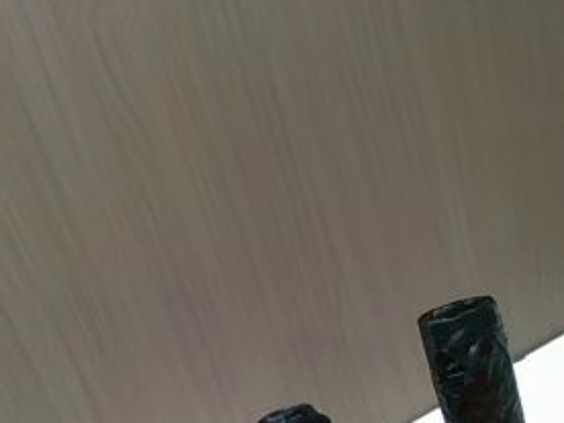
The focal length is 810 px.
- What depth would a depth sensor at the camera report for the point at (278, 146) (cm)? Leave out the unit.
= 59.1
- quick q: the point at (7, 264) under 70 cm from the cam? Reply YES or NO.
= YES
- please estimate depth for the point at (285, 360)
Give it in cm. Leave out the unit.
= 60.5
- Please determine how far apart the point at (556, 362) and the point at (7, 264) are. Give it in cm. Leave out the unit.
= 46.0
- Quick one: depth of the point at (428, 170) (cm)? Leave out the unit.
= 64.6
- 28 cm: is the point at (274, 297) farther than that from the camera? Reply YES or NO.
= YES
- What distance separates the point at (421, 137) from the camera (cm)? Leave out the unit.
= 64.0
